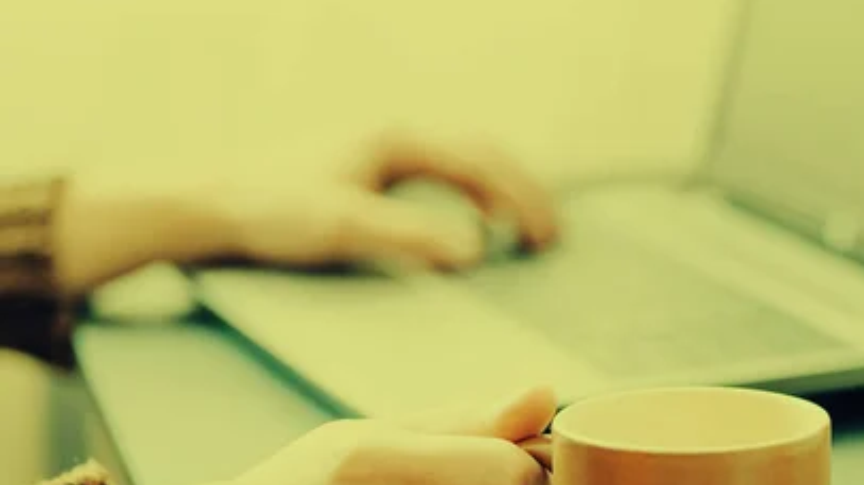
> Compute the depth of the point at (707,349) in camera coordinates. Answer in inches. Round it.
43 inches from the camera.
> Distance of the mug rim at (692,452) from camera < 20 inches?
No
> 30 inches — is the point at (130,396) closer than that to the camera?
No
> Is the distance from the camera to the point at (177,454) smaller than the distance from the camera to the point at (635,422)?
No
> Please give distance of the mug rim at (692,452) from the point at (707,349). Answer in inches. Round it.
Best guess: 12 inches.
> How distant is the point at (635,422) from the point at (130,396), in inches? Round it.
14 inches or so.
